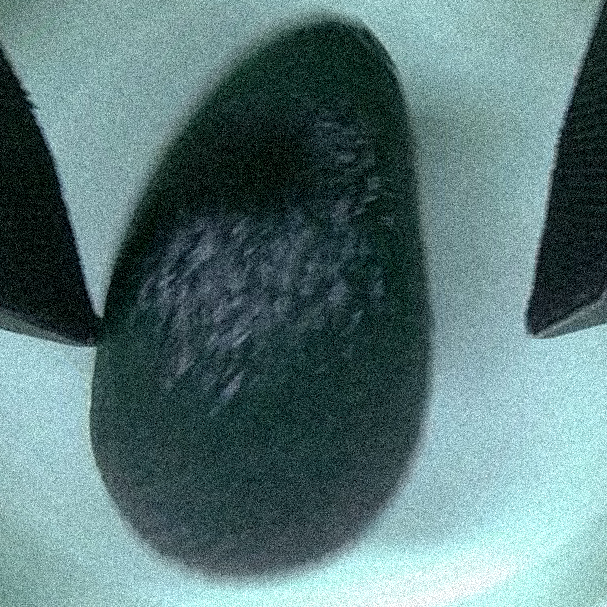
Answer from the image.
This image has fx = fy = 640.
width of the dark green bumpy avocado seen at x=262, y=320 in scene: 5 cm.
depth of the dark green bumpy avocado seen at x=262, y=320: 8 cm.
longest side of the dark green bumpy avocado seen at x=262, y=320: 8 cm.
